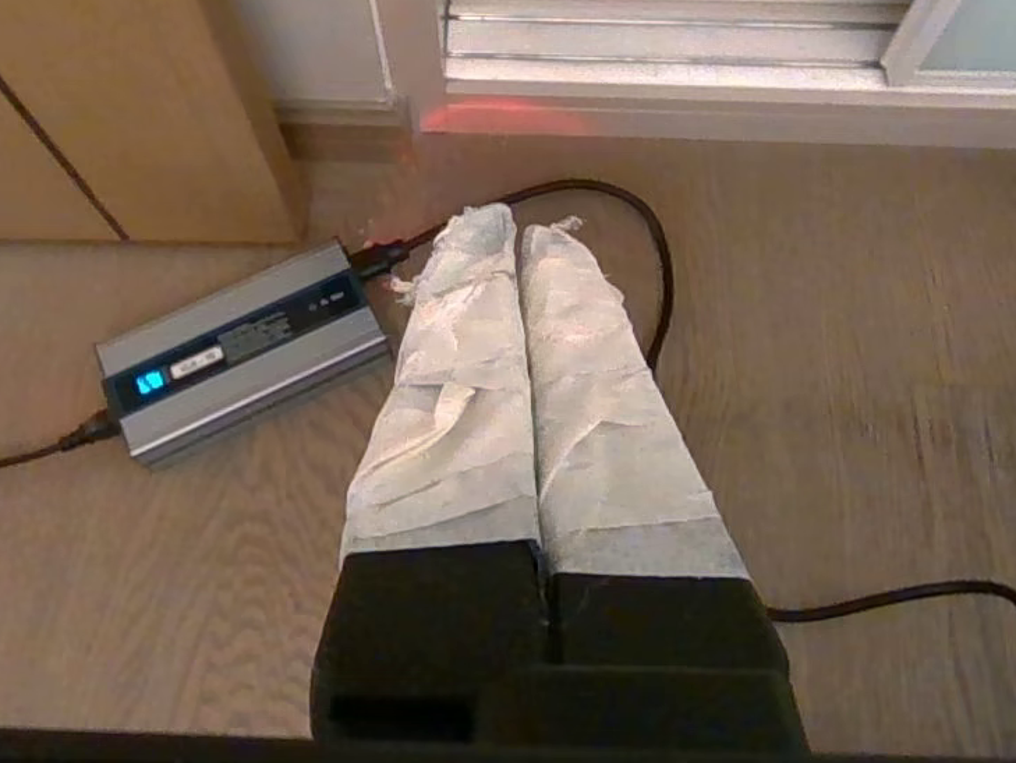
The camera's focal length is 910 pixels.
At full length, the grey power adapter measures close to 226mm.
The true width of the grey power adapter is 108mm.
The grey power adapter lies at roughly 751mm from the camera.
